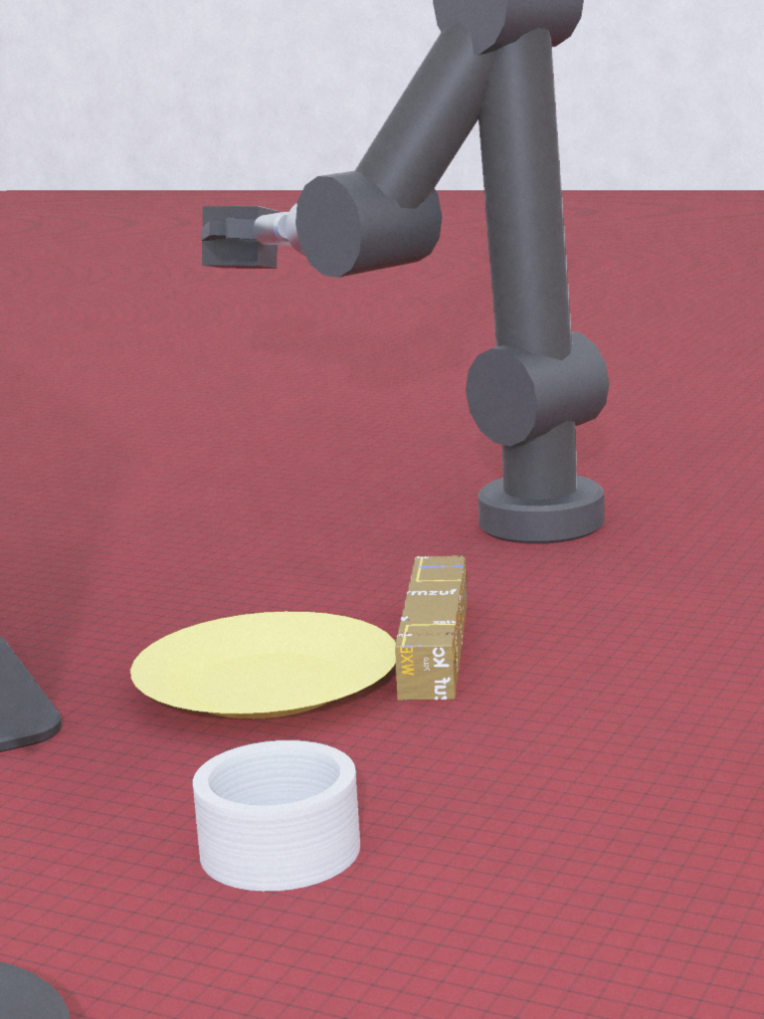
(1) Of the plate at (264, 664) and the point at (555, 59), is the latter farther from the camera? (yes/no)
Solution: yes
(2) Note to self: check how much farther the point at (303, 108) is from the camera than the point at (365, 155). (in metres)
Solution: ~2.82 meters
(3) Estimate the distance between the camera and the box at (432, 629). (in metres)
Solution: ~1.20 meters
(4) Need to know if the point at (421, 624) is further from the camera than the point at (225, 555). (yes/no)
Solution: no
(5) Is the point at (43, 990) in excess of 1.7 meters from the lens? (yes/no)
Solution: no
